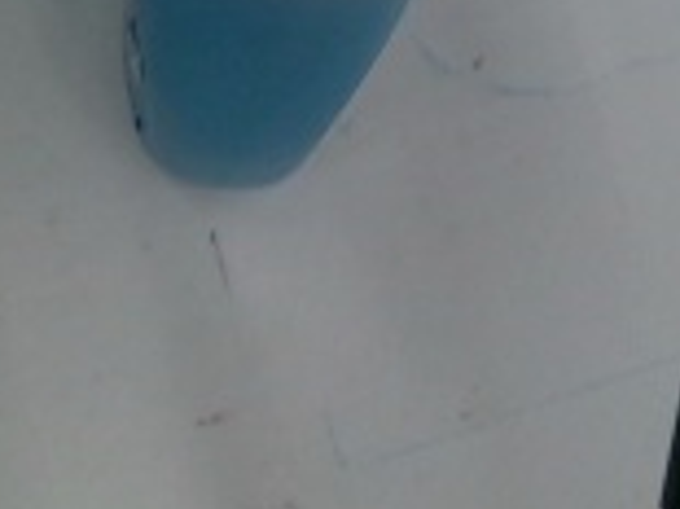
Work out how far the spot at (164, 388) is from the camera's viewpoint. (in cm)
22.9 cm
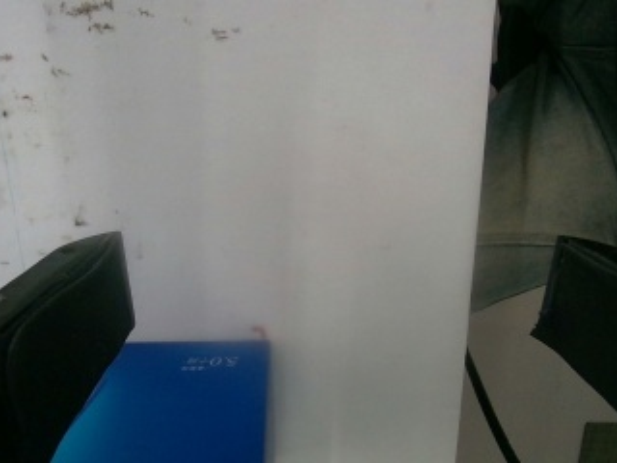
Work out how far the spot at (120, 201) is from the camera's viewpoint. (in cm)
25.9 cm
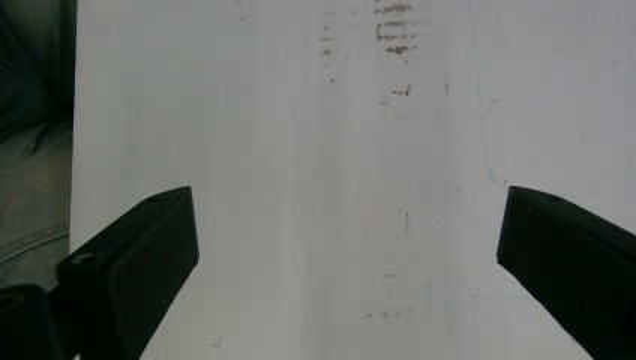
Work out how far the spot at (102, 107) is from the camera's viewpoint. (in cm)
23.4 cm
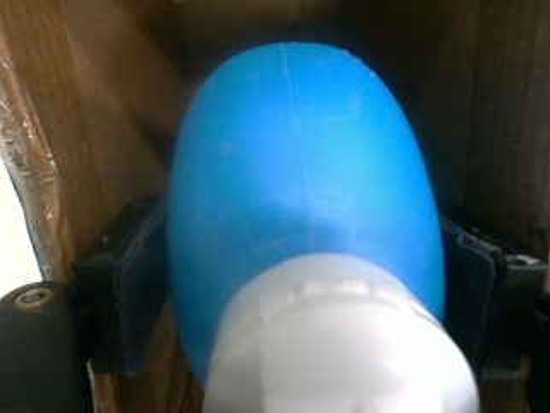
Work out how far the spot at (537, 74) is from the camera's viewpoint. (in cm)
7.1 cm
